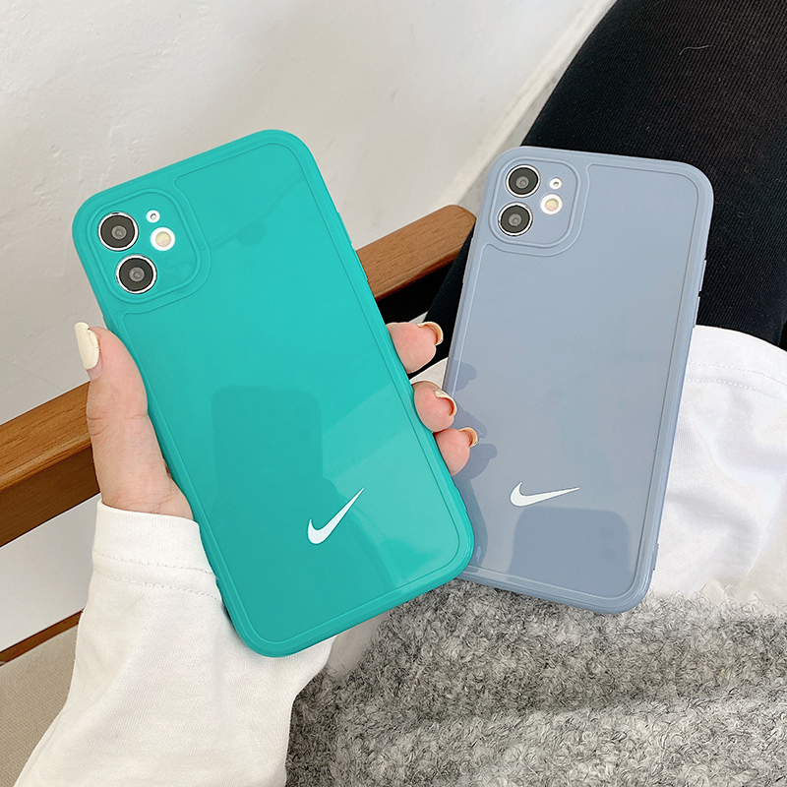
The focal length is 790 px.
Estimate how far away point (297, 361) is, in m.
0.24
